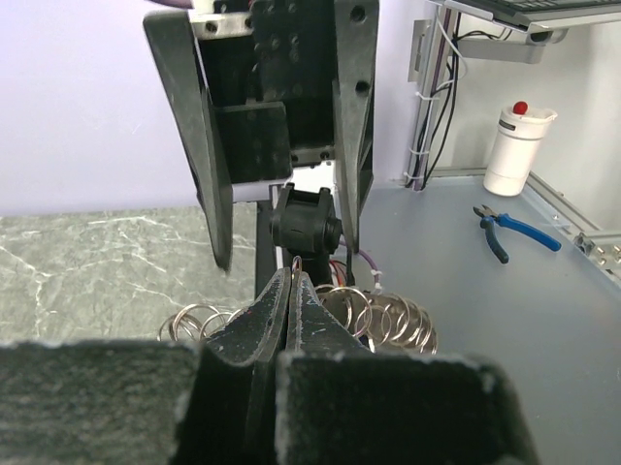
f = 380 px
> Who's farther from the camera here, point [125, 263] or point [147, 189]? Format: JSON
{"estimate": "point [147, 189]"}
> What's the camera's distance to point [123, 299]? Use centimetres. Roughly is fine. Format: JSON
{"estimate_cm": 54}
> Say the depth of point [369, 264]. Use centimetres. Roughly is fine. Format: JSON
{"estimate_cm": 59}
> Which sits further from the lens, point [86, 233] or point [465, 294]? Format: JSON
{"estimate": "point [86, 233]"}
